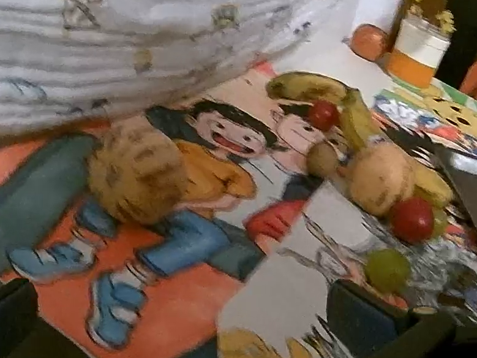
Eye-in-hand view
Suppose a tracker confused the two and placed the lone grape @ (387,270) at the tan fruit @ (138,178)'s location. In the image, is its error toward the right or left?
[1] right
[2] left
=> 2
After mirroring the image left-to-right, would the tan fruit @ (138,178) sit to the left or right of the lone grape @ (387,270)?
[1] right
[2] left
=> 1
